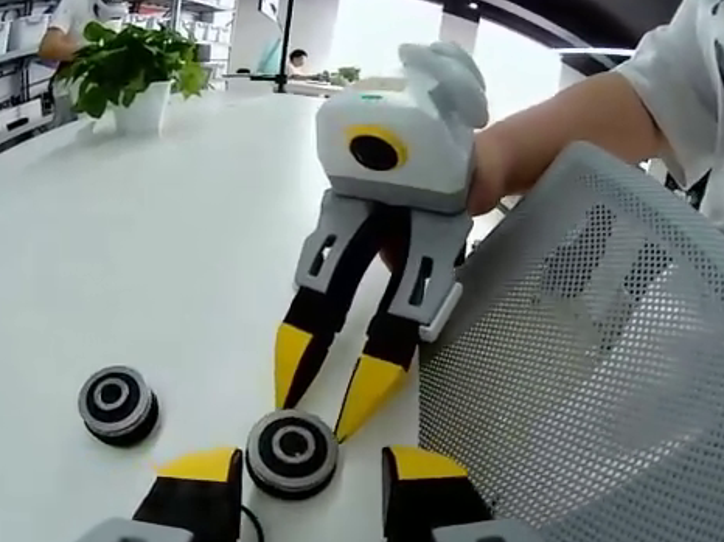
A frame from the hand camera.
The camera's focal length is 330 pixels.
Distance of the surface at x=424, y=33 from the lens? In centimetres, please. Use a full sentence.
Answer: The distance from the camera to the surface at x=424, y=33 is 410.4 cm.
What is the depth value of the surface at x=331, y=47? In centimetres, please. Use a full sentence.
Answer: The depth of the surface at x=331, y=47 is 427.3 cm.
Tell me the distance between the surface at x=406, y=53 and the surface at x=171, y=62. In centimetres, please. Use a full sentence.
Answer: A string stretched from the surface at x=406, y=53 to the surface at x=171, y=62 would measure 67.8 cm.
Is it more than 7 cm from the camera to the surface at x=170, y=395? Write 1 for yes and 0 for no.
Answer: 1
